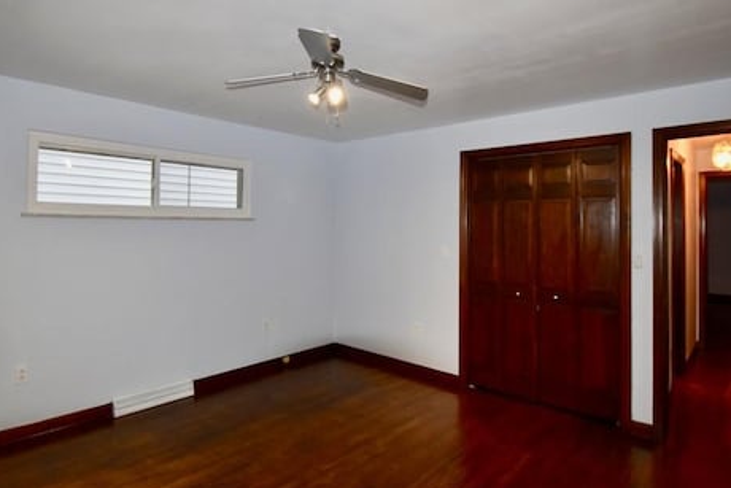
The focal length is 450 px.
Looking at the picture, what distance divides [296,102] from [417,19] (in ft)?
5.12

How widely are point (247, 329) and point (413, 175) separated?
2.15m

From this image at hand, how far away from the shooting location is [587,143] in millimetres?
3344

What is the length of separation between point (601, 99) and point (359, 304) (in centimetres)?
293

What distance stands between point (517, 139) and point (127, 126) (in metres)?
3.07

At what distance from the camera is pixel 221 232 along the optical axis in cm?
401

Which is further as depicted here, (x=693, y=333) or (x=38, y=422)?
(x=693, y=333)

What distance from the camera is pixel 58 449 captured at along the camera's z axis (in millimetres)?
2900

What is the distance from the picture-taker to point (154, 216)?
3.51 metres

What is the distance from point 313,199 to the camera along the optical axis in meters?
4.84

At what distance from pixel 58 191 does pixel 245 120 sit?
1.54 m

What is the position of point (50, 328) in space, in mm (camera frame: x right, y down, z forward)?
(-2129, 562, 3030)

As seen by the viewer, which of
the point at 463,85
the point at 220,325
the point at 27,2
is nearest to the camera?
the point at 27,2

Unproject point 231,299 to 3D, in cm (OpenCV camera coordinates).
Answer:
(-122, 49, 411)

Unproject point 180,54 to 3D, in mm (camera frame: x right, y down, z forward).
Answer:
(-1008, -1030, 2359)

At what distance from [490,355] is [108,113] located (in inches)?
142

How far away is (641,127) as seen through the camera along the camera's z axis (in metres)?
3.11

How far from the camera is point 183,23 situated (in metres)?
1.97

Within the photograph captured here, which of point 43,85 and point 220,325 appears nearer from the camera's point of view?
point 43,85

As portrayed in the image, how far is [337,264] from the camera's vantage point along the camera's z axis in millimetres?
5068

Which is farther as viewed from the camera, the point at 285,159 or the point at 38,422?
the point at 285,159

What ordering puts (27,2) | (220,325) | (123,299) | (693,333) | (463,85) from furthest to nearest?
(693,333) → (220,325) → (123,299) → (463,85) → (27,2)

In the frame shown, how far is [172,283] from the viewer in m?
3.67
